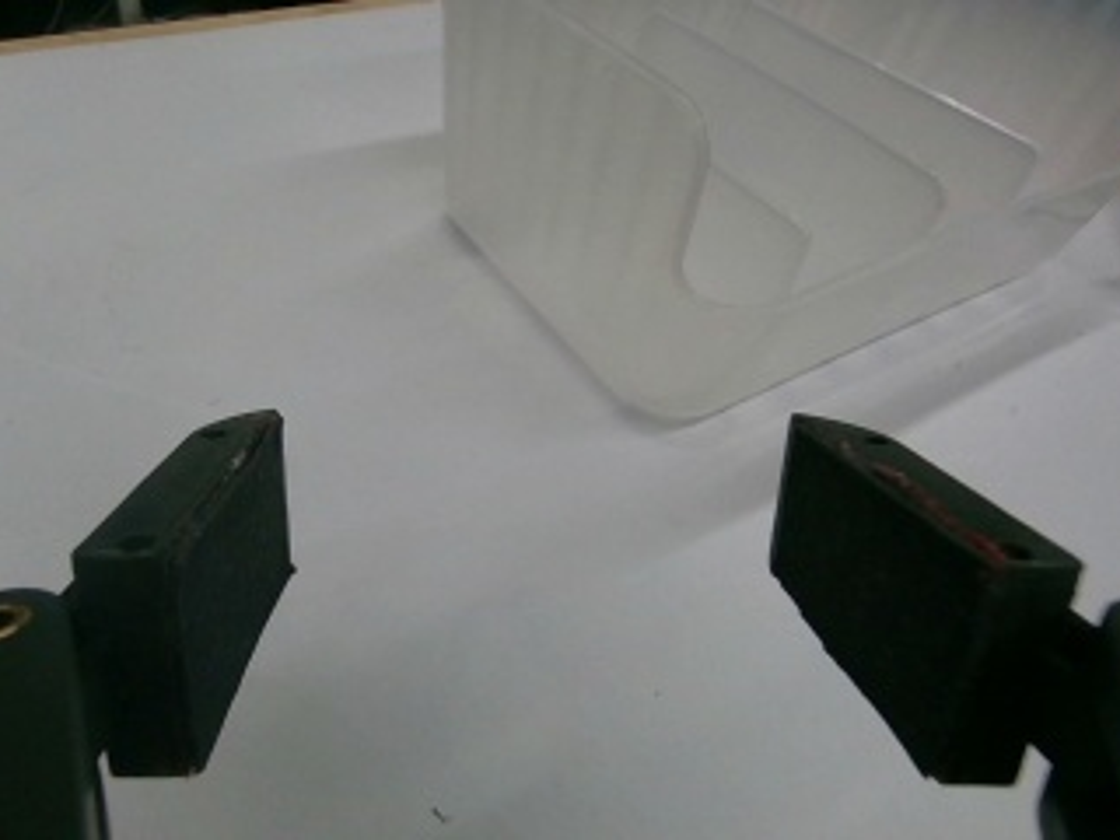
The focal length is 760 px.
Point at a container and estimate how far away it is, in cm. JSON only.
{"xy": [677, 183], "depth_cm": 16.9}
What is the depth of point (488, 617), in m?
0.177
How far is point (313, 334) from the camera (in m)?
0.233
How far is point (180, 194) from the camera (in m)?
0.273
